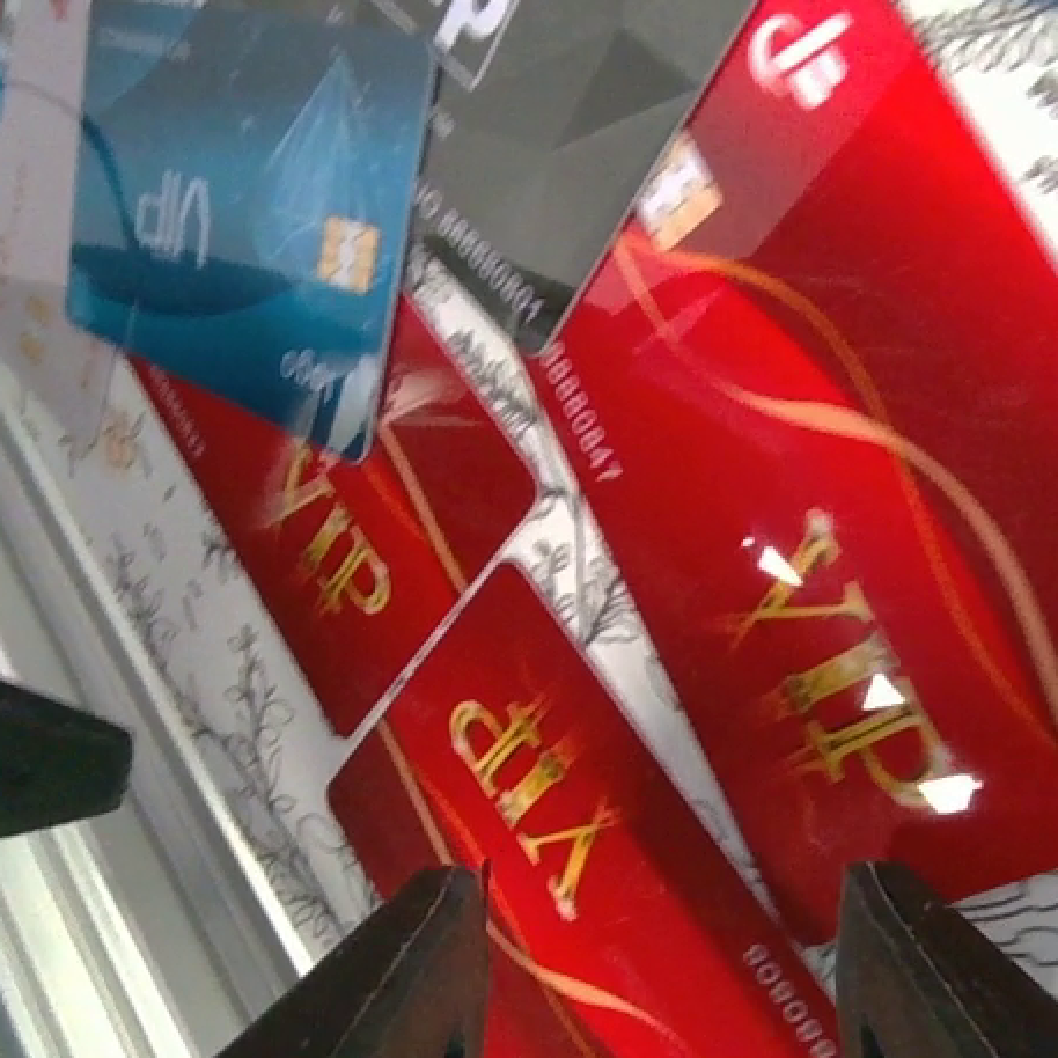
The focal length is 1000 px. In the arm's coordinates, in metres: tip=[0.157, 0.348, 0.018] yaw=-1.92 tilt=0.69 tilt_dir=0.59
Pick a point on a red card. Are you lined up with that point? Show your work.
Red card: at (660, 1008)
Where the gripper would land, going straight down: (737, 880)
Offset right in the picture ≈ -0.011 m
Offset up in the picture ≈ -0.018 m
Picture right, in the arm's axes = (cos(yaw), sin(yaw)) = (cos(-1.92), sin(-1.92)) = (-0.342, -0.940)
Picture up, in the arm's axes = (-sin(yaw), cos(yaw)) = (0.940, -0.342)
Move = offset right * picture right + offset up * picture up = -0.011 * (-0.342, -0.940) + (-0.018) * (0.940, -0.342) = (-0.013, 0.016) m
Target = tip + move = (0.157, 0.348) + (-0.013, 0.016) = (0.144, 0.364) m
Length of the move = sqrt((-0.013)^2 + 0.016^2) = 0.021 m
Lined up (within 0.02 m)? 0.021 >= 0.02, so no
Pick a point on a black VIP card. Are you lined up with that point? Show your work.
Black VIP card: at (572, 82)
Where the gripper would land, going straight down: (737, 880)
Offset right in the picture ≈ -0.018 m
Offset up in the picture ≈ 0.086 m
Picture right, in the arm's axes = (cos(yaw), sin(yaw)) = (cos(-1.92), sin(-1.92)) = (-0.342, -0.940)
Picture up, in the arm's axes = (-sin(yaw), cos(yaw)) = (0.940, -0.342)
Move = offset right * picture right + offset up * picture up = -0.018 * (-0.342, -0.940) + 0.086 * (0.940, -0.342) = (0.087, -0.012) m
Target = tip + move = (0.157, 0.348) + (0.087, -0.012) = (0.244, 0.336) m
Length of the move = sqrt(0.087^2 + (-0.012)^2) = 0.088 m
Lined up (within 0.02 m)? 0.088 >= 0.02, so no
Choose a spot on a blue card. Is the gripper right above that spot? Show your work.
Blue card: at (258, 109)
Where the gripper would land, going straight down: (737, 880)
Offset right in the picture ≈ -0.075 m
Offset up in the picture ≈ 0.096 m
Picture right, in the arm's axes = (cos(yaw), sin(yaw)) = (cos(-1.92), sin(-1.92)) = (-0.342, -0.940)
Picture up, in the arm's axes = (-sin(yaw), cos(yaw)) = (0.940, -0.342)
Move = offset right * picture right + offset up * picture up = -0.075 * (-0.342, -0.940) + 0.096 * (0.940, -0.342) = (0.116, 0.038) m
Target = tip + move = (0.157, 0.348) + (0.116, 0.038) = (0.273, 0.386) m
Length of the move = sqrt(0.116^2 + 0.038^2) = 0.122 m
Lined up (within 0.02 m)? 0.122 >= 0.02, so no
